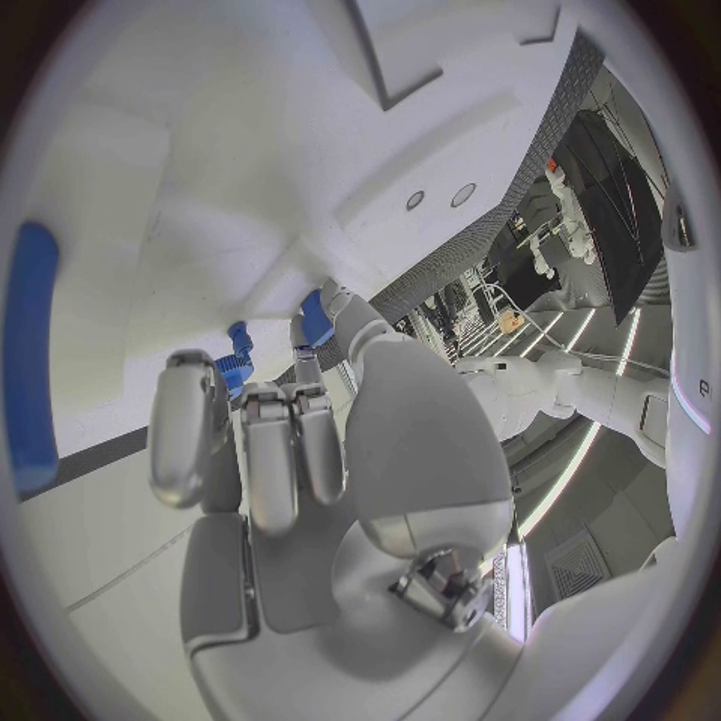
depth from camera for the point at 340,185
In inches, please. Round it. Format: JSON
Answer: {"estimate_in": 3}
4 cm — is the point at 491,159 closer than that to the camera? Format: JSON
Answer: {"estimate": false}
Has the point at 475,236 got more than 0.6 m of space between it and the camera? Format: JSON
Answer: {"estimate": false}
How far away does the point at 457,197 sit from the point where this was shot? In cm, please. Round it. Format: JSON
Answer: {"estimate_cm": 12}
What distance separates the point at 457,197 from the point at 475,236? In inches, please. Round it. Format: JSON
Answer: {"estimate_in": 8}
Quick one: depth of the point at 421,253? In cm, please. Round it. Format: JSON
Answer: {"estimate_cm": 20}
